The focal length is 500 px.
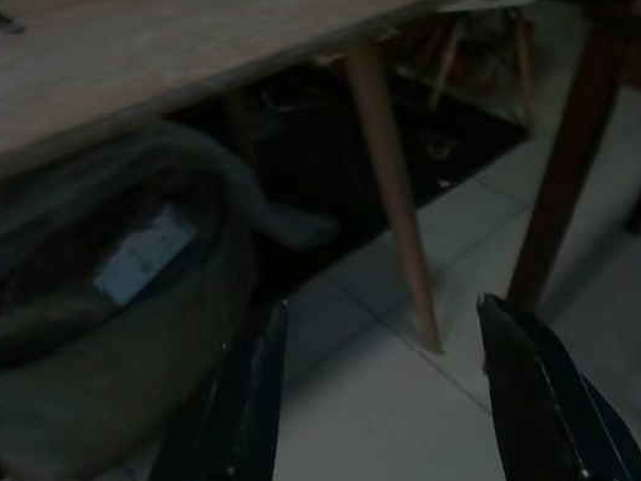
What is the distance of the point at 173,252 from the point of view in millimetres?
664

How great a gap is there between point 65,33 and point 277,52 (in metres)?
0.17

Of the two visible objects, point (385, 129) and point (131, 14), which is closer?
point (131, 14)

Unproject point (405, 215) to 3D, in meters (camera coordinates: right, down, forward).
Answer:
(0.127, -0.038, 0.749)

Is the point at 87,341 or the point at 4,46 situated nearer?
the point at 4,46

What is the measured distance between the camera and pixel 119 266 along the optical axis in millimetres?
615

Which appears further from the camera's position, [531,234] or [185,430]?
[531,234]

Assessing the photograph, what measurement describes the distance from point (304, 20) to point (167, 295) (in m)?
0.39

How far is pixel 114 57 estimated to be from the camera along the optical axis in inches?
15.08

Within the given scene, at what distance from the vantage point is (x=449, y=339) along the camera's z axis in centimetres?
98.0

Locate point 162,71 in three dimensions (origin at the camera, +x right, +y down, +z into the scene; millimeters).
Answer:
(-116, -123, 371)

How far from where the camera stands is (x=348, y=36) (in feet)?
1.45

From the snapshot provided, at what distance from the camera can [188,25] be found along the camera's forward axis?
16.76 inches

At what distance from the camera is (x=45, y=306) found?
0.58 m

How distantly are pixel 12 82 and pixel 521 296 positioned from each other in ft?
2.22

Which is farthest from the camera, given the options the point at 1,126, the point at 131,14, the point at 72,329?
the point at 72,329

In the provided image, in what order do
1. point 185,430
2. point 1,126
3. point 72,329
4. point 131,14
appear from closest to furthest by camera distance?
point 185,430
point 1,126
point 131,14
point 72,329

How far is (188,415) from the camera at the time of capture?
0.08m

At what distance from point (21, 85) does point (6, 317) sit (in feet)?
1.08

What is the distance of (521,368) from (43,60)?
0.41 metres

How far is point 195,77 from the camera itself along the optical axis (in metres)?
0.37

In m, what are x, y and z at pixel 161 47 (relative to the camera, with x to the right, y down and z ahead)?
(-0.124, -0.151, 0.396)

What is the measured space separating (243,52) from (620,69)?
1.242 feet
